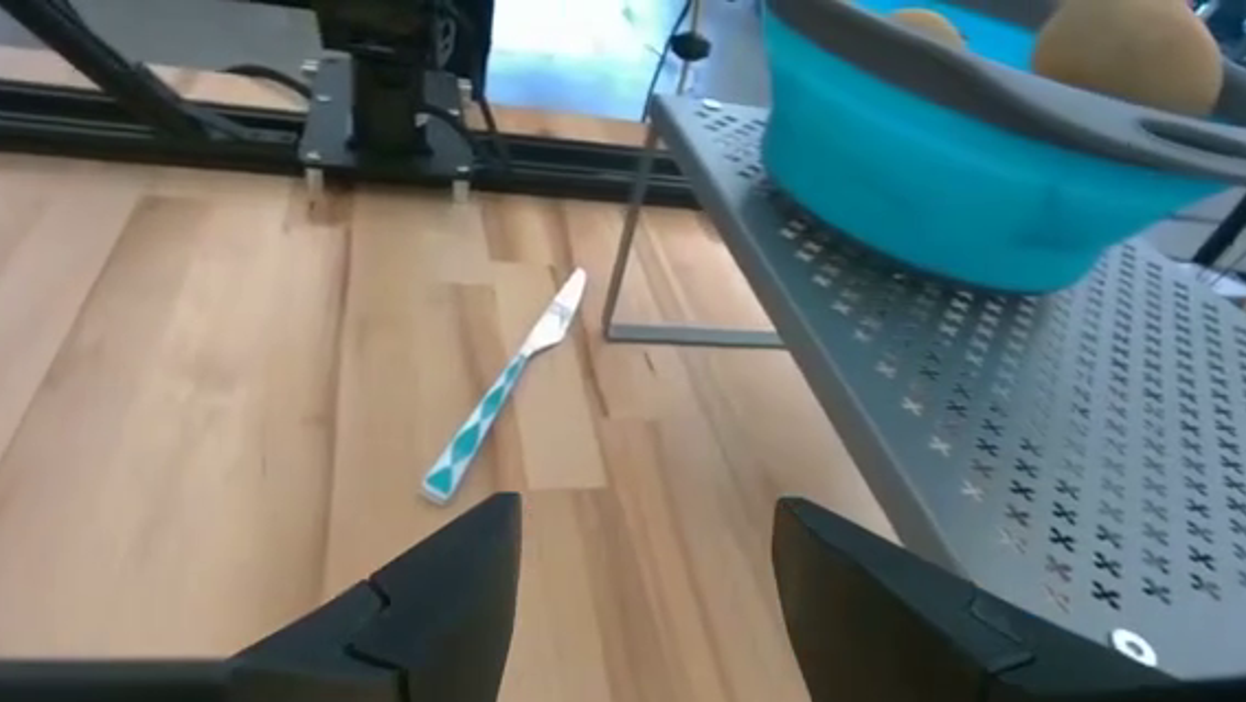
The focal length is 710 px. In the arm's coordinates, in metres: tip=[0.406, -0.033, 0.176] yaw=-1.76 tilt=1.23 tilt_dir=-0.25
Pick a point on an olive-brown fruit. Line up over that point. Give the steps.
Olive-brown fruit: at (1128, 55)
Going straight down, the gripper lands: below the picture
Offset right in the picture ~ 0.181 m
Offset up in the picture ~ 0.211 m
Picture right, in the arm's axes = (cos(yaw), sin(yaw)) = (cos(-1.76), sin(-1.76)) = (-0.188, -0.982)
Picture up, in the arm's axes = (-sin(yaw), cos(yaw)) = (0.982, -0.188)
Move = offset right * picture right + offset up * picture up = 0.181 * (-0.188, -0.982) + 0.211 * (0.982, -0.188) = (0.173, -0.217) m
Goal = tip + move = (0.406, -0.033) + (0.173, -0.217) = (0.579, -0.250) m
Length of the move = sqrt(0.173**2 + (-0.217)**2) = 0.278 m
Lined up to begin with (within 0.02 m)? 0.278 >= 0.02, so no
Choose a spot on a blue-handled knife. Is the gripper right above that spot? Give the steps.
Blue-handled knife: at (488, 411)
Going straight down, the gripper lands: below the picture
Offset right in the picture ~ -0.037 m
Offset up in the picture ~ 0.215 m
Picture right, in the arm's axes = (cos(yaw), sin(yaw)) = (cos(-1.76), sin(-1.76)) = (-0.188, -0.982)
Picture up, in the arm's axes = (-sin(yaw), cos(yaw)) = (0.982, -0.188)
Move = offset right * picture right + offset up * picture up = -0.037 * (-0.188, -0.982) + 0.215 * (0.982, -0.188) = (0.218, -0.004) m
Goal = tip + move = (0.406, -0.033) + (0.218, -0.004) = (0.624, -0.037) m
Length of the move = sqrt(0.218**2 + (-0.004)**2) = 0.218 m
Lined up (within 0.02 m)? 0.218 >= 0.02, so no
